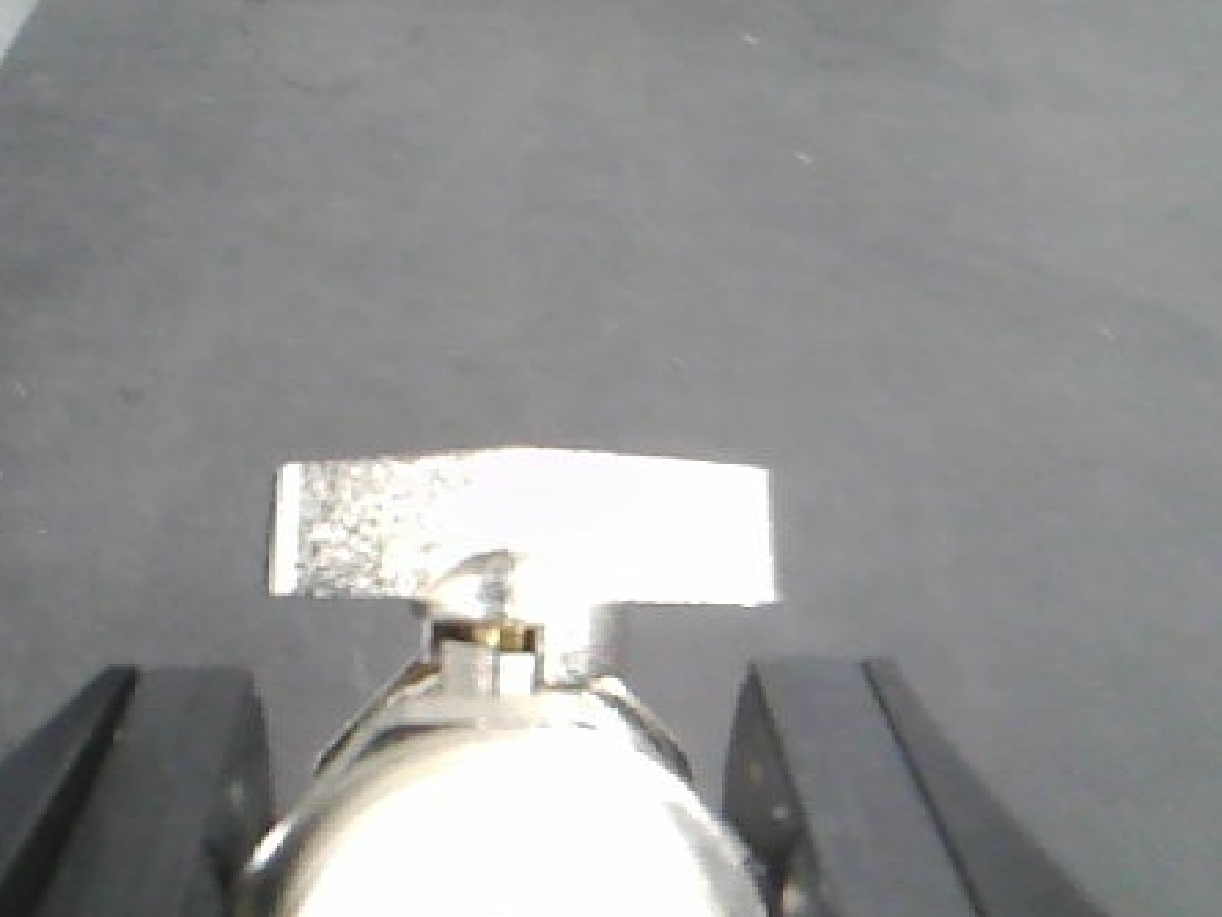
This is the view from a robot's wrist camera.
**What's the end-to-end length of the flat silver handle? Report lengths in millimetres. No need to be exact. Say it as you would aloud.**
Forty-nine millimetres.

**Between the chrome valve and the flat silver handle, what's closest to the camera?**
The chrome valve.

